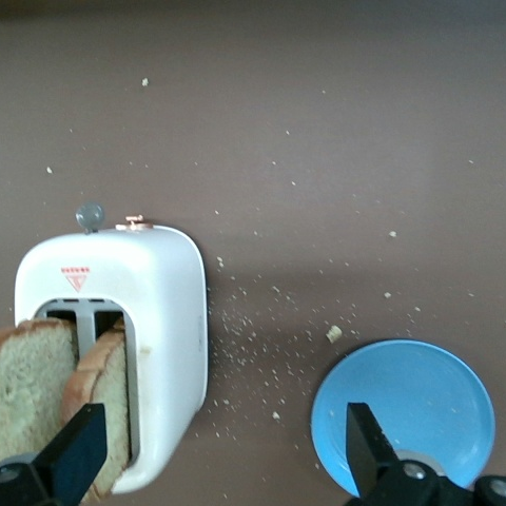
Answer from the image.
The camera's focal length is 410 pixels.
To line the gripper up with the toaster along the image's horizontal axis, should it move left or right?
Left
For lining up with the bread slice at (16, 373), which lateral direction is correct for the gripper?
Left
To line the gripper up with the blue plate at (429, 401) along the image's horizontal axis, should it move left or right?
Right
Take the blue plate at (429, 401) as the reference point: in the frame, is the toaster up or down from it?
Up
